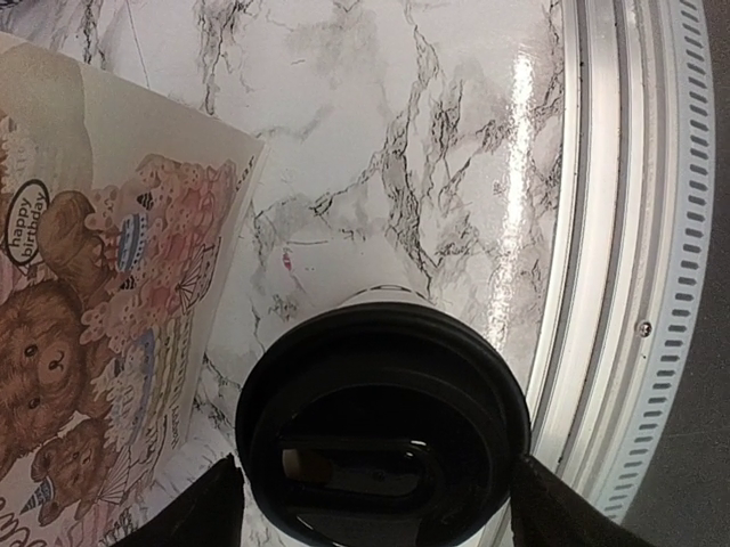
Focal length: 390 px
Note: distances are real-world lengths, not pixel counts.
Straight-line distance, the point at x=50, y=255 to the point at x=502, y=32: twenty-three centimetres.
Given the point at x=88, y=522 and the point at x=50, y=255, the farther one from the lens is the point at x=88, y=522.
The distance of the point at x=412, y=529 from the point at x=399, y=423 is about four centimetres.
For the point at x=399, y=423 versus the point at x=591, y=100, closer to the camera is the point at x=399, y=423.
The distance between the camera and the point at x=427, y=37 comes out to eighteen centimetres.
